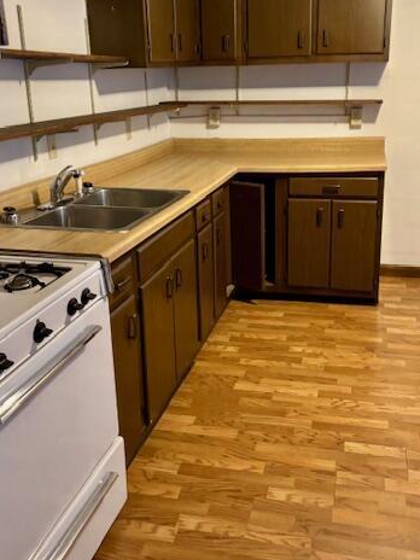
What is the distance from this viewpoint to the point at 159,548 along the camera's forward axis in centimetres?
187

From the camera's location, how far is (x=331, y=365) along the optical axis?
9.56 ft

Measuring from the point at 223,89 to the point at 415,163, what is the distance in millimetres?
1462

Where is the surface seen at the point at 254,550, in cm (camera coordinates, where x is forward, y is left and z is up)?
(184, -14, -86)

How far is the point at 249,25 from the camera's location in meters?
3.48

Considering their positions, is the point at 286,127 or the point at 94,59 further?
the point at 286,127

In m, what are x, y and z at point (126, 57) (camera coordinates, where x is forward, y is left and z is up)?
(2.77, 0.42, 1.12)

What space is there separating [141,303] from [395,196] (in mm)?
2518

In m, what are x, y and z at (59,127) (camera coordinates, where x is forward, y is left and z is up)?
(2.23, 0.60, 0.61)

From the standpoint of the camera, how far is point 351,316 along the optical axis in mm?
3470

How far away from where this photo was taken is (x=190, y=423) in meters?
2.49

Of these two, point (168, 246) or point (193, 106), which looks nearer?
point (168, 246)

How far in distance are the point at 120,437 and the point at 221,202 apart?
166 cm

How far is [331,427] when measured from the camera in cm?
242

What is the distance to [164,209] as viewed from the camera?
2.36m

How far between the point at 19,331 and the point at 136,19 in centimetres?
197

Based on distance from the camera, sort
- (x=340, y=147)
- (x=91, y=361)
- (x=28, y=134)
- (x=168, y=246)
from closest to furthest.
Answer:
(x=91, y=361)
(x=28, y=134)
(x=168, y=246)
(x=340, y=147)

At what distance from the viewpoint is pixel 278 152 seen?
395 cm

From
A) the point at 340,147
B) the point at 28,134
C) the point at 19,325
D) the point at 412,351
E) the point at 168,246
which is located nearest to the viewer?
the point at 19,325

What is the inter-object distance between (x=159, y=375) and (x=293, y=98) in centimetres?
237

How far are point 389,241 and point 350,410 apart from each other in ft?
6.24

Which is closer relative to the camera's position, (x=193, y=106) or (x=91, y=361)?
(x=91, y=361)

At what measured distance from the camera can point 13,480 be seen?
1351mm
